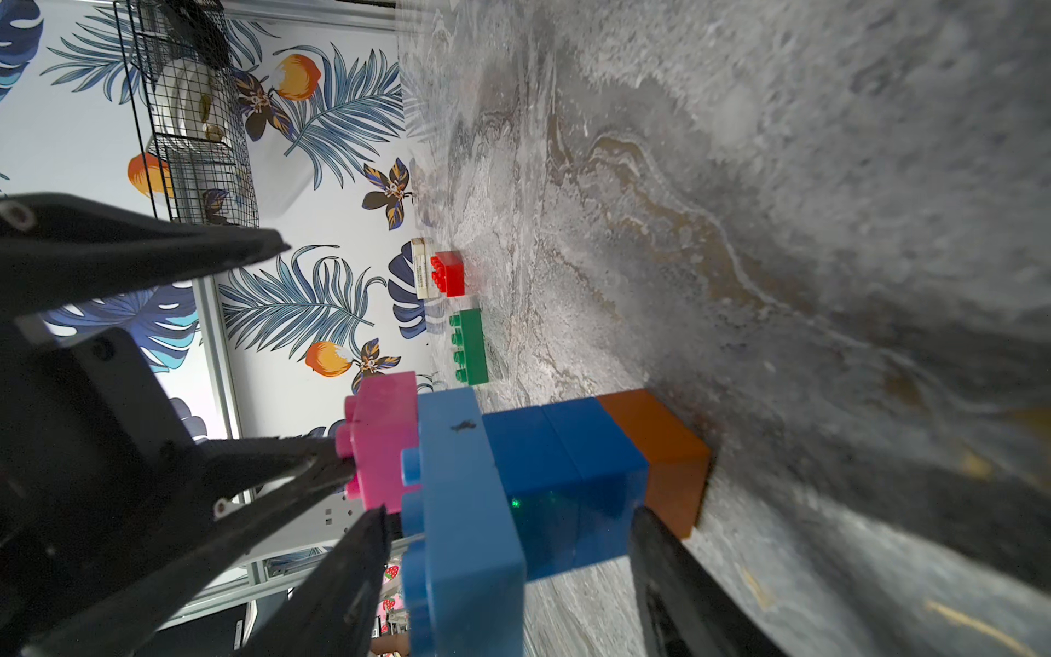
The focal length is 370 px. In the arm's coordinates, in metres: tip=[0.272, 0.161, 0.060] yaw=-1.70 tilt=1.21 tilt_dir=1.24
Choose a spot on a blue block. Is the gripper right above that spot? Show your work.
Blue block: pixel (538, 471)
Where the gripper would land: (683, 478)
Gap right in the picture ≈ 0.001 m
Gap up in the picture ≈ 0.016 m
Picture right, in the arm's axes = (cos(yaw), sin(yaw)) = (cos(-1.70), sin(-1.70)) = (-0.129, -0.992)
Picture up, in the arm's axes = (-sin(yaw), cos(yaw)) = (0.992, -0.129)
Move = gap right * picture right + gap up * picture up = 0.001 * (-0.129, -0.992) + 0.016 * (0.992, -0.129) = (0.016, -0.003) m
Target = tip + move = (0.272, 0.161) + (0.016, -0.003) = (0.288, 0.158) m
Distance to move = sqrt(0.016^2 + (-0.003)^2) = 0.016 m
Lined up (within 0.02 m)? 0.016 < 0.02, so yes
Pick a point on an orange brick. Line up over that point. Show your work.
Orange brick: pixel (676, 453)
Where the gripper would land: (683, 478)
Gap right in the picture ≈ 0.007 m
Gap up in the picture ≈ 0.016 m
Picture right, in the arm's axes = (cos(yaw), sin(yaw)) = (cos(-1.70), sin(-1.70)) = (-0.129, -0.992)
Picture up, in the arm's axes = (-sin(yaw), cos(yaw)) = (0.992, -0.129)
Move = gap right * picture right + gap up * picture up = 0.007 * (-0.129, -0.992) + 0.016 * (0.992, -0.129) = (0.015, -0.009) m
Target = tip + move = (0.272, 0.161) + (0.015, -0.009) = (0.287, 0.152) m
Distance to move = sqrt(0.015^2 + (-0.009)^2) = 0.017 m
Lined up to begin with (within 0.02 m)? 0.017 < 0.02, so yes
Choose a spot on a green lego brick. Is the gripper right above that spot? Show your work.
Green lego brick: pixel (468, 340)
Where the gripper would land: (683, 478)
Gap right in the picture ≈ -0.221 m
Gap up in the picture ≈ -0.026 m (as if seen from straight overhead; perspective puts the point's pixel above the landing spot)
Picture right, in the arm's axes = (cos(yaw), sin(yaw)) = (cos(-1.70), sin(-1.70)) = (-0.129, -0.992)
Picture up, in the arm's axes = (-sin(yaw), cos(yaw)) = (0.992, -0.129)
Move = gap right * picture right + gap up * picture up = -0.221 * (-0.129, -0.992) + (-0.026) * (0.992, -0.129) = (0.003, 0.223) m
Target = tip + move = (0.272, 0.161) + (0.003, 0.223) = (0.275, 0.384) m
Distance to move = sqrt(0.003^2 + 0.223^2) = 0.223 m
Lined up (within 0.02 m)? 0.223 >= 0.02, so no
